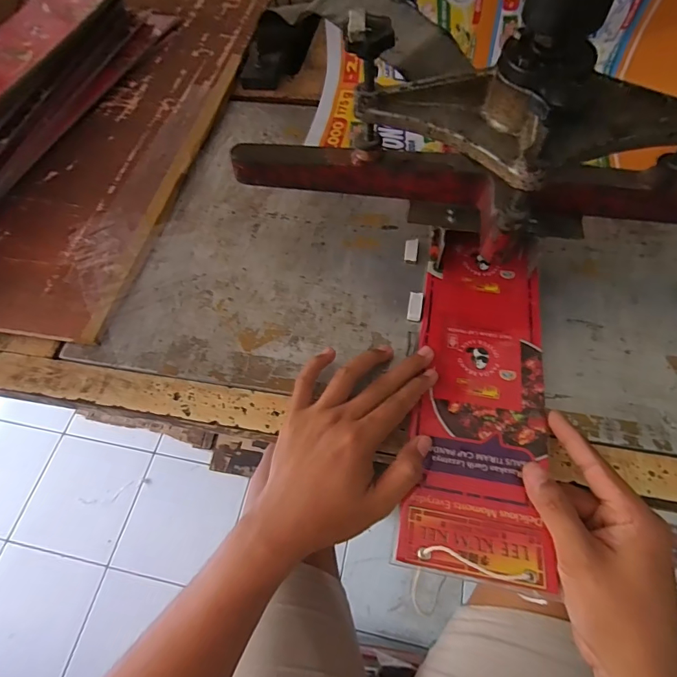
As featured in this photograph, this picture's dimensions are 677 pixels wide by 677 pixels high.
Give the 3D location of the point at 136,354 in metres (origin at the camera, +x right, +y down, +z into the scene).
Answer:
(-0.184, 0.014, 0.385)

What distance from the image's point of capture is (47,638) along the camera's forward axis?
1.06m

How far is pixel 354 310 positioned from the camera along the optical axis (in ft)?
1.31

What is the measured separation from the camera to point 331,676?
0.46 metres

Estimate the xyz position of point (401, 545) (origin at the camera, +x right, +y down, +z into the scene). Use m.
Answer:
(0.043, 0.142, 0.291)

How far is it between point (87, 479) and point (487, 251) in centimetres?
129.5

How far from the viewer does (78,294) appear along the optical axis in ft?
1.34

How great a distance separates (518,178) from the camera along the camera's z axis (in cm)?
28.4

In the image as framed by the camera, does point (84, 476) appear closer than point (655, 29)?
No

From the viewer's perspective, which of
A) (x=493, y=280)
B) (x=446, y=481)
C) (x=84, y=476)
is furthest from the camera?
(x=84, y=476)

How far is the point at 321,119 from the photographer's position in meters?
0.54

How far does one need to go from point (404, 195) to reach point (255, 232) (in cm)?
16.7

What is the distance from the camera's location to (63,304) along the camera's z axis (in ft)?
1.32

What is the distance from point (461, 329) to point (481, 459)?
0.12 m

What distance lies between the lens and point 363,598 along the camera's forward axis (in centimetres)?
106.0

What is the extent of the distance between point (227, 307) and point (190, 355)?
5.8 cm

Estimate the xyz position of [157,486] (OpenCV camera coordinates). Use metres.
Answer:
(-0.520, 0.425, 1.215)

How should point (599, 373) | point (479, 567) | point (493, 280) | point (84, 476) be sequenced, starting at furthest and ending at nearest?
1. point (84, 476)
2. point (493, 280)
3. point (599, 373)
4. point (479, 567)

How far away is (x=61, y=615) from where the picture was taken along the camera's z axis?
1079 millimetres

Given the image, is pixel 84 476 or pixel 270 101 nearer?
pixel 270 101

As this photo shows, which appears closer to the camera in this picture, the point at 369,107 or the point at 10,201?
the point at 369,107

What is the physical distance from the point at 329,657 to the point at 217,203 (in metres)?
0.53

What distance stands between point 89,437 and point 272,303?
115.0 cm
